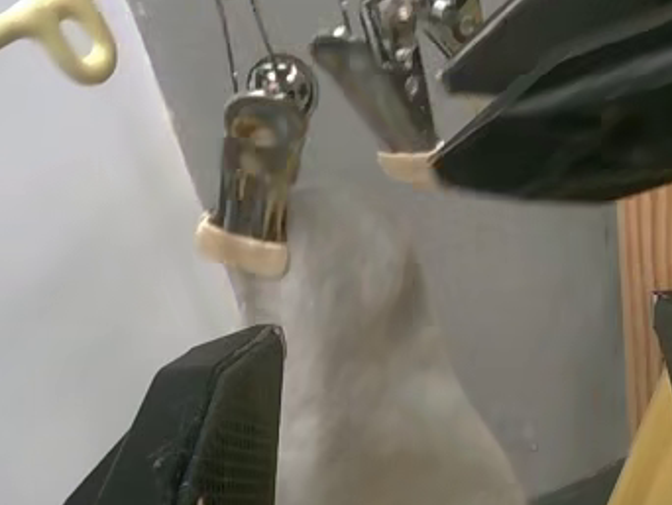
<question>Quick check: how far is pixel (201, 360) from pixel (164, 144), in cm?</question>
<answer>Looks like 72.8 centimeters.</answer>
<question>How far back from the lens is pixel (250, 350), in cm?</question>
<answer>Roughly 9.2 centimeters from the viewpoint.</answer>
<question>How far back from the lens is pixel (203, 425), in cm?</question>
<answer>Roughly 7.5 centimeters from the viewpoint.</answer>
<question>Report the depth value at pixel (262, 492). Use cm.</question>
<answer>About 8.8 centimeters from the camera.</answer>
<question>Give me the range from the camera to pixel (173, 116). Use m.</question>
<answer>Estimated at 0.783 meters.</answer>
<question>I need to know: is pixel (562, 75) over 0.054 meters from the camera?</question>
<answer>Yes</answer>
